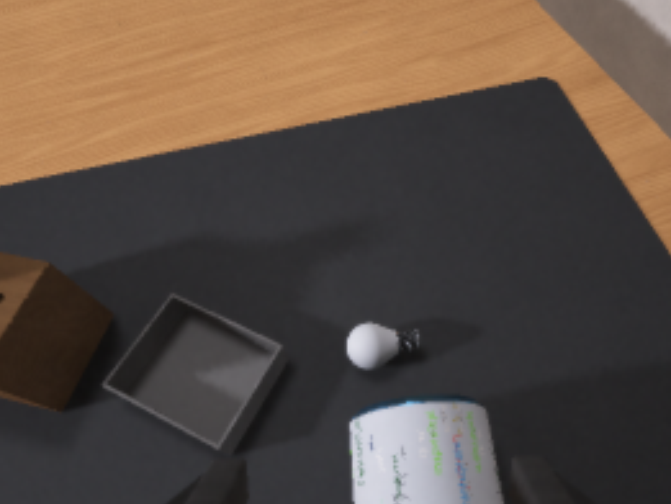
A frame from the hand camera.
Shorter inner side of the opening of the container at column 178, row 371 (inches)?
2.6 in
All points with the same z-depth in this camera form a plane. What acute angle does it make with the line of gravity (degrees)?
57°
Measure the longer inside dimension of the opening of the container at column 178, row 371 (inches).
3.2 in
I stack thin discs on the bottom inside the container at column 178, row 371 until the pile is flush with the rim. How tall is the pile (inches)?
0.9 in
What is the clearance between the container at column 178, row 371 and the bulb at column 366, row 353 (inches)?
1.5 in
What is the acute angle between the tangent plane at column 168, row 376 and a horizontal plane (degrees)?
0°
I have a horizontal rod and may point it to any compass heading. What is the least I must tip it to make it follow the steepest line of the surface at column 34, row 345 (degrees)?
90°
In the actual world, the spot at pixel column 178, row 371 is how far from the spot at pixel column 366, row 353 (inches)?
5.0 in
